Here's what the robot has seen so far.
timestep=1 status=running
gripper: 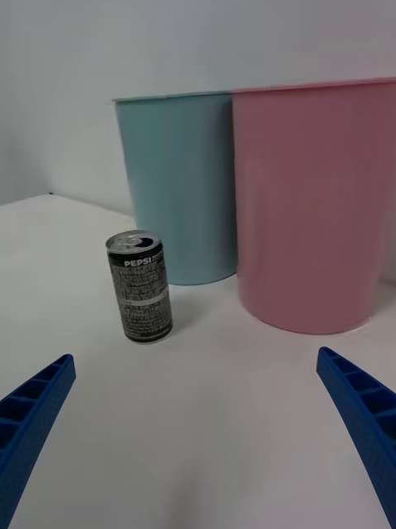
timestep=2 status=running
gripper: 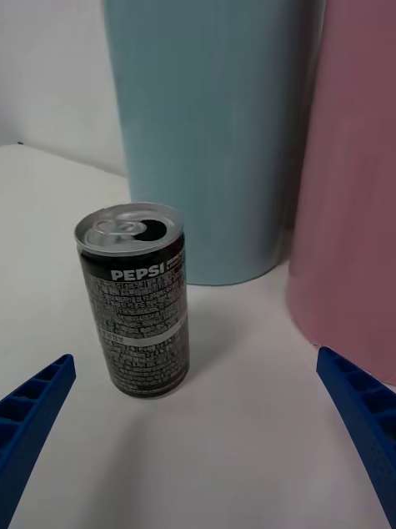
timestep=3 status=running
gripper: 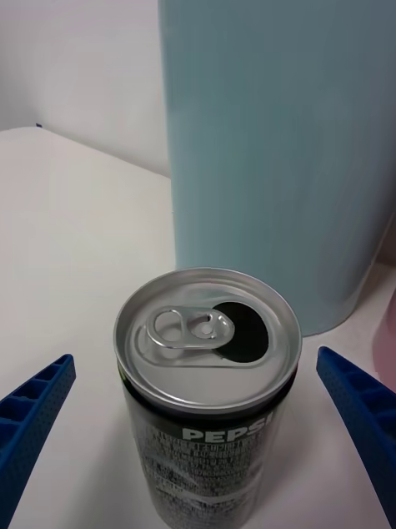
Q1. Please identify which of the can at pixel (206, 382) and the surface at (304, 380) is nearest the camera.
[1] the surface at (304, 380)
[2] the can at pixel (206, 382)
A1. [2]

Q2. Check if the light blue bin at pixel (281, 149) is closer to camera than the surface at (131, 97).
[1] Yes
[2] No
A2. [1]

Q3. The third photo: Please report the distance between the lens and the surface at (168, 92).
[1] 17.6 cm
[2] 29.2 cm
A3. [1]

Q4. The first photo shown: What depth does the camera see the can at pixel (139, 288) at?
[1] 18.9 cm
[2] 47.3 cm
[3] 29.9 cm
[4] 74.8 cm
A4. [3]

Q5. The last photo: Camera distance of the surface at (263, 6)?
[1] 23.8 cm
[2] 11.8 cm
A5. [2]

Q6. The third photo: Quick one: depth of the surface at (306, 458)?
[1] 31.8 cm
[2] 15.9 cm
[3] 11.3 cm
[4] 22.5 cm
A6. [2]

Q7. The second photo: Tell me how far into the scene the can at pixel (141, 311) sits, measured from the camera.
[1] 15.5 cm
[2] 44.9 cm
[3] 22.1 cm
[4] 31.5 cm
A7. [1]

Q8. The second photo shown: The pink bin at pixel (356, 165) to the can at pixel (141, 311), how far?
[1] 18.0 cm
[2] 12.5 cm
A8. [2]

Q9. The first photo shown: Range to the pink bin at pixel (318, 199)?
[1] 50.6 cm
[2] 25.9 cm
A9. [2]

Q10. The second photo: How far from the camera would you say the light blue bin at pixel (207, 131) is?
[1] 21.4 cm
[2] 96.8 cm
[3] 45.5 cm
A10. [1]

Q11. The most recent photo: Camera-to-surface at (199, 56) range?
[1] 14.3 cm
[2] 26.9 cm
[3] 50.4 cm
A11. [1]

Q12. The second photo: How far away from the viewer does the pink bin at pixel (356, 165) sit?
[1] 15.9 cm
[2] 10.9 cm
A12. [1]

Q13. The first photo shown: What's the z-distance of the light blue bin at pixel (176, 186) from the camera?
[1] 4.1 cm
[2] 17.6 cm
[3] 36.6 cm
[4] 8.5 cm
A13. [3]

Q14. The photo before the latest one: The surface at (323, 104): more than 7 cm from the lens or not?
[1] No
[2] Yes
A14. [2]

